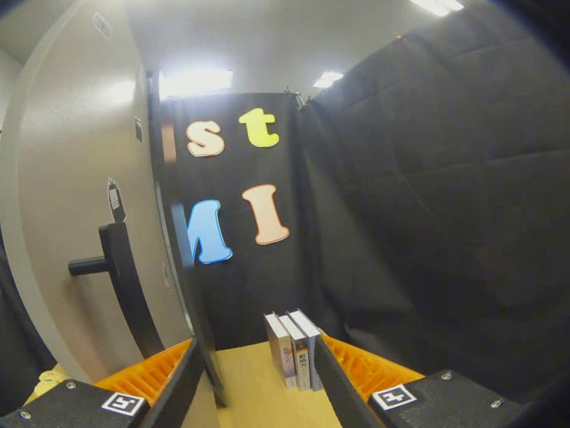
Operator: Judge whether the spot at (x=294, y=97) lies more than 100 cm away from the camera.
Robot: Yes
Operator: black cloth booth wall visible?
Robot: Yes
